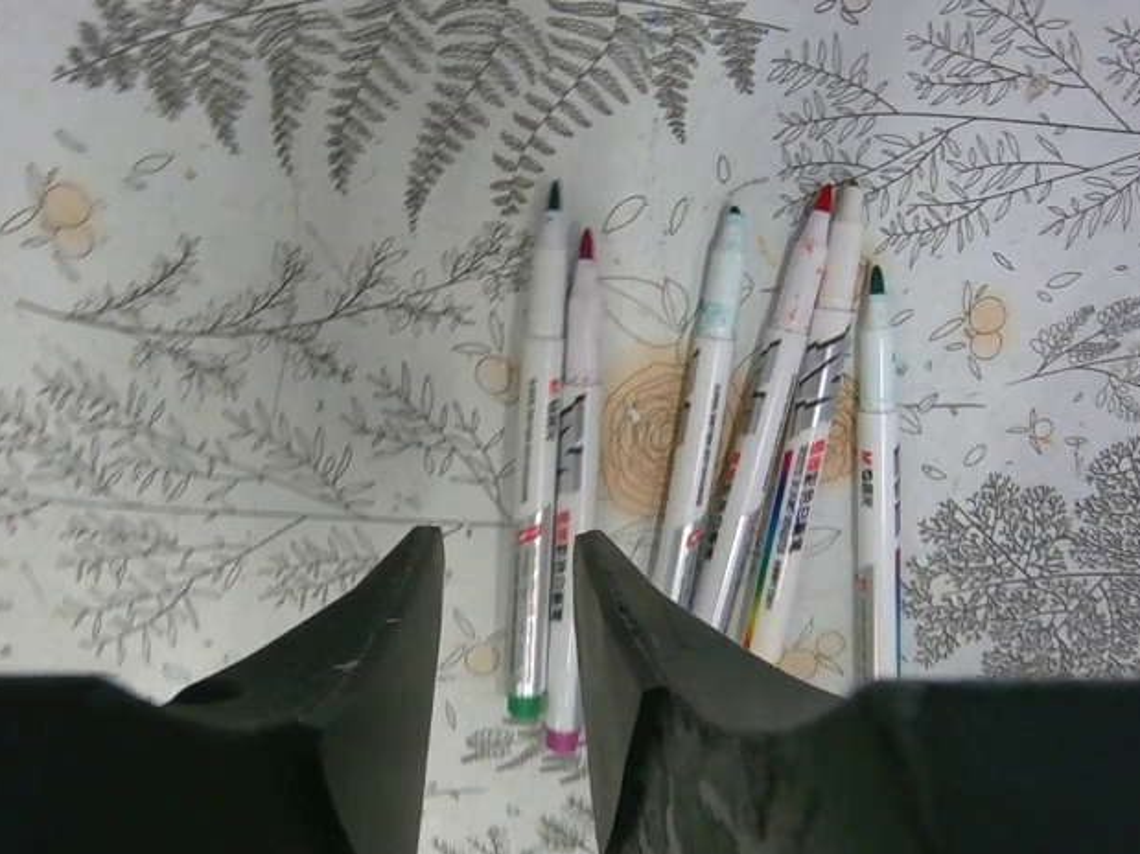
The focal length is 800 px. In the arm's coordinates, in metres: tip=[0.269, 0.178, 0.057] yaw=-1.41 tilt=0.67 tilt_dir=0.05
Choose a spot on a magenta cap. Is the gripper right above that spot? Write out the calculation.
Magenta cap: pixel (560, 740)
Where the gripper would land: (492, 476)
Error right in the image ≈ 0.016 m
Error up in the image ≈ -0.071 m
Image right, in the arm's axes = (cos(yaw), sin(yaw)) = (cos(-1.41), sin(-1.41)) = (0.160, -0.987)
Image up, in the arm's axes = (-sin(yaw), cos(yaw)) = (0.987, 0.160)
Move = error right * image right + error up * image up = 0.016 * (0.160, -0.987) + (-0.071) * (0.987, 0.160) = (-0.068, -0.027) m
Goal = tip + move = (0.269, 0.178) + (-0.068, -0.027) = (0.201, 0.151) m
Length of the move = sqrt((-0.068)^2 + (-0.027)^2) = 0.073 m
Lined up (within 0.02 m)? 0.073 >= 0.02, so no
